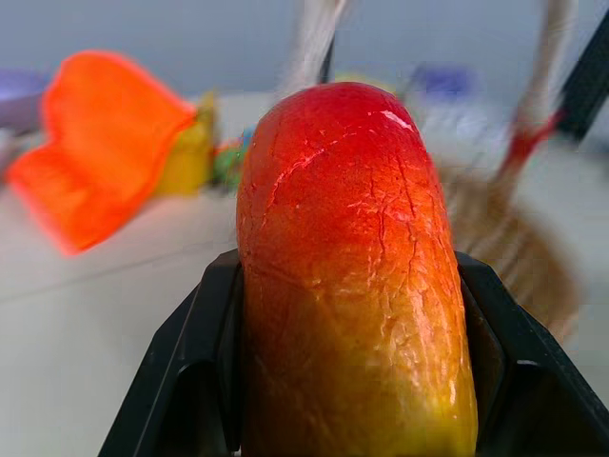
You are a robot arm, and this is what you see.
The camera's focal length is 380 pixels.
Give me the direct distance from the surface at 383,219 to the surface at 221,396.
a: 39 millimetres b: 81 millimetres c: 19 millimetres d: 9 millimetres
a
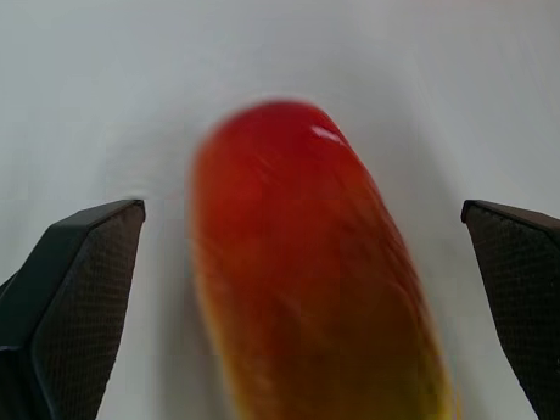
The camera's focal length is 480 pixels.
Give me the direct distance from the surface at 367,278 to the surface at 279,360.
26 millimetres.
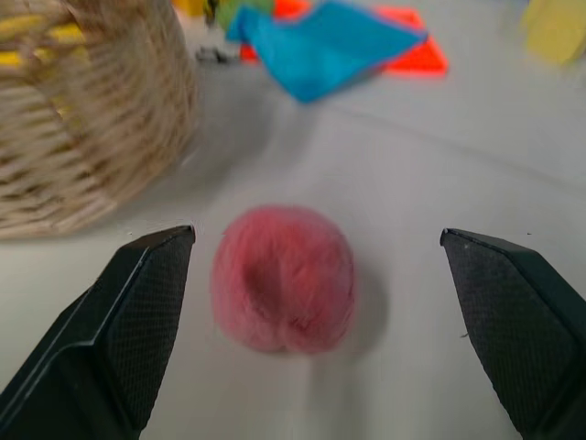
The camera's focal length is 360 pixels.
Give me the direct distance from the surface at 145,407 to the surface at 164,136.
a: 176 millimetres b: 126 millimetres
a
